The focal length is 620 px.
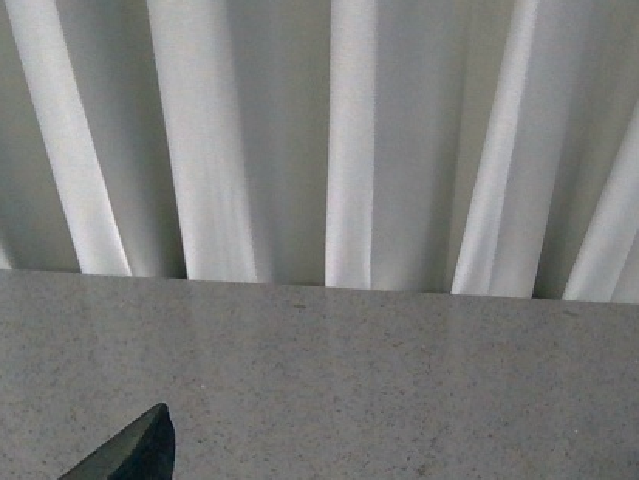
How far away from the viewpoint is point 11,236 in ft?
2.350

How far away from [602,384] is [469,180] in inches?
8.94

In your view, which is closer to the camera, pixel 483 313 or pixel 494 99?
pixel 494 99

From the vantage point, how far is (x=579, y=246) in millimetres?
615

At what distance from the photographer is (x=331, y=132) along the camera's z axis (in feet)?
1.910

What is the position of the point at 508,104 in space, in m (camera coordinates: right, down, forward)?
(0.160, -0.114, 0.521)

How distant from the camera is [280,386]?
0.523 meters

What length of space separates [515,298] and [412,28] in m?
0.290

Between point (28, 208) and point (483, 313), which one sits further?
point (28, 208)

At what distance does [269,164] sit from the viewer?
628 millimetres

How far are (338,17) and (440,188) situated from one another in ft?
0.630

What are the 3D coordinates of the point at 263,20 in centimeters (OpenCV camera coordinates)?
(-4.7, -19.0, 56.2)

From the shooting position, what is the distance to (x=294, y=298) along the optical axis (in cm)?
64.7

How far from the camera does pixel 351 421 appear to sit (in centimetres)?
48.1

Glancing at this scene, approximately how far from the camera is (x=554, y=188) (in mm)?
592

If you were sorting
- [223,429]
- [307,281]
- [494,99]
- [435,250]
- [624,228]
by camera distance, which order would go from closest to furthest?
[223,429], [494,99], [624,228], [435,250], [307,281]

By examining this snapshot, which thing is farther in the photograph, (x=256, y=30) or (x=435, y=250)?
(x=435, y=250)

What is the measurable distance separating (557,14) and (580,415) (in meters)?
0.318

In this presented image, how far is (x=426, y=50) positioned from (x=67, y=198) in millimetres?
388

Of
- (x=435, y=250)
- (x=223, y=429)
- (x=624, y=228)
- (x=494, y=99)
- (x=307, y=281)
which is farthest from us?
(x=307, y=281)

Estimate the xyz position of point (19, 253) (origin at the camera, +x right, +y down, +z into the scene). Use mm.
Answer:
(-340, 16, 729)

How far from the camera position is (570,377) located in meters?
0.521

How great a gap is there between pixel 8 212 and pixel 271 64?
34.6cm
